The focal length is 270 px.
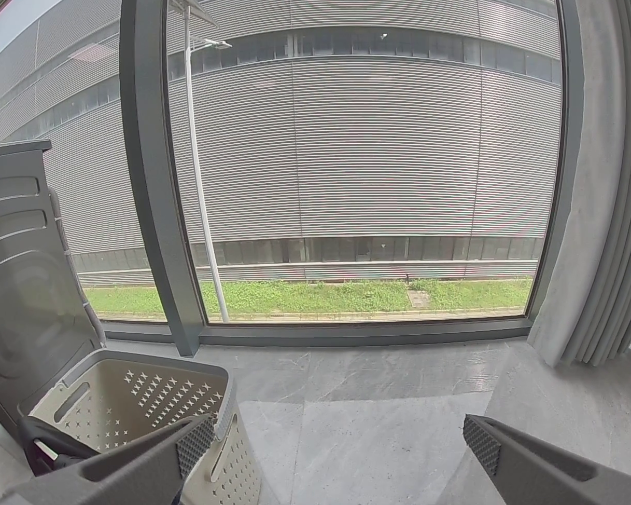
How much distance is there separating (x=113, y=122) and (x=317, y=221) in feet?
2.845

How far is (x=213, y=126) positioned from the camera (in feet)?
2.808

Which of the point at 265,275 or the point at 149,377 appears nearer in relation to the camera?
the point at 149,377

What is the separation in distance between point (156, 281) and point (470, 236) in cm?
114.5

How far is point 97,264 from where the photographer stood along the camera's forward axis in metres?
1.061

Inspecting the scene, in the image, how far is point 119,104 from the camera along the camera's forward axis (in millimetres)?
812

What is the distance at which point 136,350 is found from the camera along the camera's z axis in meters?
1.018

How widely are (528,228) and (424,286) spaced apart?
19.26 inches

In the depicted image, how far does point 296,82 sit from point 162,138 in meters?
0.485

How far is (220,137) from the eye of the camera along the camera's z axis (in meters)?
0.869

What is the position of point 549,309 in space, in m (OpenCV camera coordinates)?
(0.831, 0.184, 0.747)

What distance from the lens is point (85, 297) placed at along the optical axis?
0.642 metres

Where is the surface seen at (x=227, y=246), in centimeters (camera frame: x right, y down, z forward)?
(-33.0, -2.4, 100.0)

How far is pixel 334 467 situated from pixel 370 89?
1.080m

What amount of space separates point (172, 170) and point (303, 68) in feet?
1.836

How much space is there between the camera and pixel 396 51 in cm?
73.4

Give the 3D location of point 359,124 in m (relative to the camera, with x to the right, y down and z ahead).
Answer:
(0.135, -0.414, 0.826)

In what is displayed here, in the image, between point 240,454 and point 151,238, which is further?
point 151,238

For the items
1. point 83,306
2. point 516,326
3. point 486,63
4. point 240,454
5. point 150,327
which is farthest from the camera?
point 150,327

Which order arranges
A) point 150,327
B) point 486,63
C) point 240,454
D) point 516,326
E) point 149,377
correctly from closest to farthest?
point 240,454 < point 149,377 < point 486,63 < point 516,326 < point 150,327

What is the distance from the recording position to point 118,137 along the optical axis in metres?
0.859

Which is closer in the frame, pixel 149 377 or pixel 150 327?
pixel 149 377

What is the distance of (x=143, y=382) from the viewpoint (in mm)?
489
